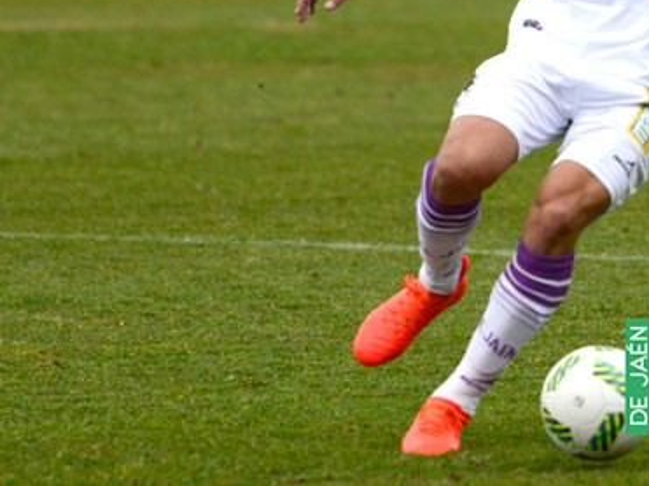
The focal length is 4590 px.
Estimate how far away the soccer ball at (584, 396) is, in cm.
1135.9
